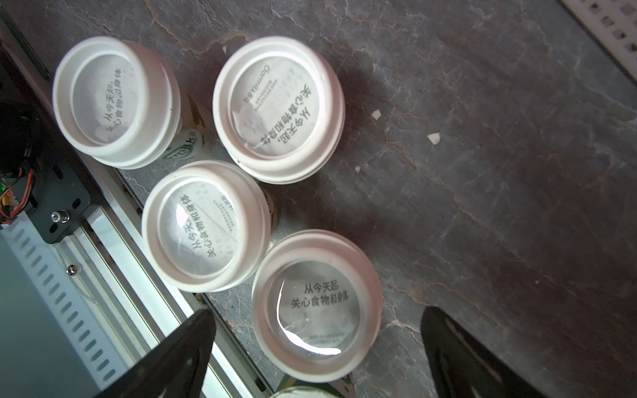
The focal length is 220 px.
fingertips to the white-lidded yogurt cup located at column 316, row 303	0.021 m
